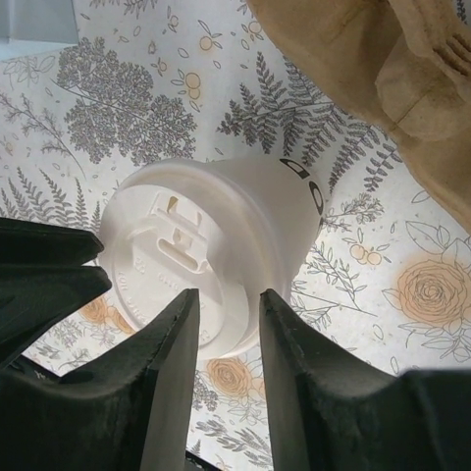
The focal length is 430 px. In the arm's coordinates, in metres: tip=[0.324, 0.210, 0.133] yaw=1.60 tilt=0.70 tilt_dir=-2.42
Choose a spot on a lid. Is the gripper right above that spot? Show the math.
Lid: at (167, 255)
Where the gripper would land: (239, 283)
Offset right in the image ≈ -0.032 m
Offset up in the image ≈ 0.004 m
Image right, in the arm's axes = (cos(yaw), sin(yaw)) = (cos(1.60), sin(1.60)) = (-0.029, 1.000)
Image up, in the arm's axes = (-sin(yaw), cos(yaw)) = (-1.000, -0.029)
Move = offset right × image right + offset up × image up = -0.032 × (-0.029, 1.000) + 0.004 × (-1.000, -0.029) = (-0.003, -0.032) m
Target = tip + move = (0.324, 0.210) + (-0.003, -0.032) = (0.321, 0.178) m
Distance to move = √((-0.003)² + (-0.032)²) = 0.032 m
Lined up (within 0.02 m)? 0.032 ≥ 0.02, so no
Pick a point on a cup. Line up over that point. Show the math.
Cup: at (210, 225)
Where the gripper would land: (239, 283)
Offset right in the image ≈ -0.010 m
Offset up in the image ≈ 0.021 m
Image right, in the arm's axes = (cos(yaw), sin(yaw)) = (cos(1.60), sin(1.60)) = (-0.029, 1.000)
Image up, in the arm's axes = (-sin(yaw), cos(yaw)) = (-1.000, -0.029)
Move = offset right × image right + offset up × image up = -0.010 × (-0.029, 1.000) + 0.021 × (-1.000, -0.029) = (-0.021, -0.011) m
Target = tip + move = (0.324, 0.210) + (-0.021, -0.011) = (0.303, 0.199) m
Distance to move = √((-0.021)² + (-0.011)²) = 0.024 m
Lined up before moving (within 0.02 m)? 0.024 ≥ 0.02, so no
